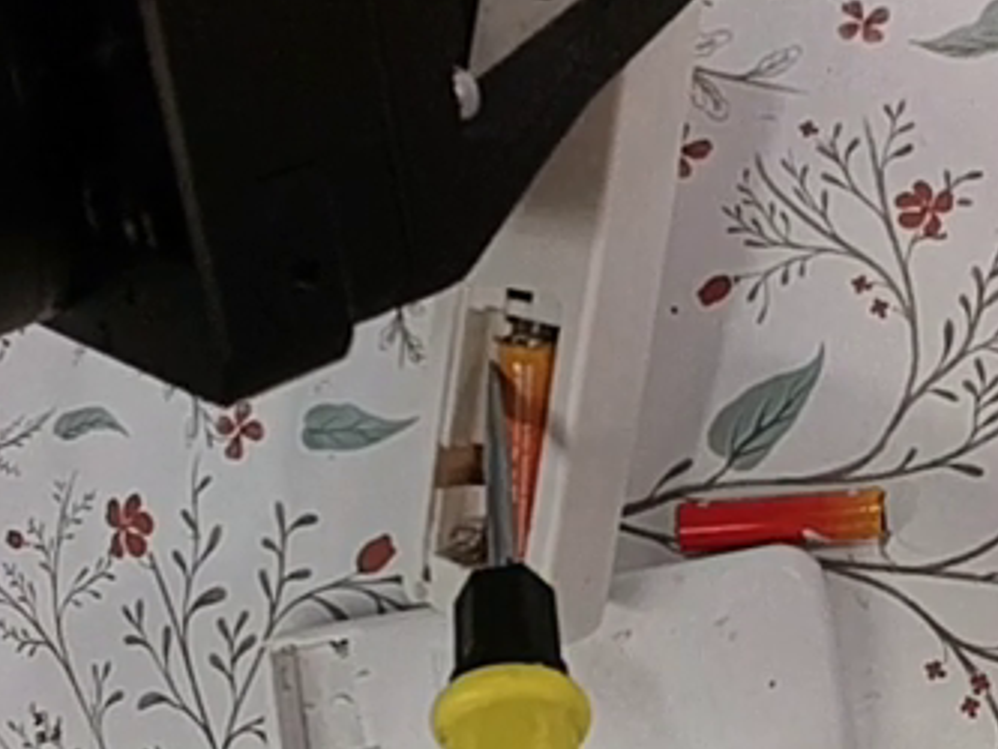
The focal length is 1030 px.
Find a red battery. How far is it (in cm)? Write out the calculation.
Pixel: (783, 522)
Endpoints: (674, 528), (884, 516)
Size in pixels = sqrt((884 - 674)^2 + (528 - 516)^2) = 210 px
Actual size ≈ 4.3 cm
Distance = focal length * actual size / size in pixels = 1030 * 4.3 / 210 = 21.1 cm
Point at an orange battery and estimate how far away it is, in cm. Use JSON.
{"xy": [534, 378], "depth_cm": 16.3}
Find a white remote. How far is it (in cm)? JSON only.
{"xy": [603, 316], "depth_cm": 15.8}
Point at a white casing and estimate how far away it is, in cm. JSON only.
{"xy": [693, 708], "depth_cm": 19.4}
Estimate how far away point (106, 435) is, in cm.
28.2
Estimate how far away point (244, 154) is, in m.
0.076
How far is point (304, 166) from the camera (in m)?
0.080
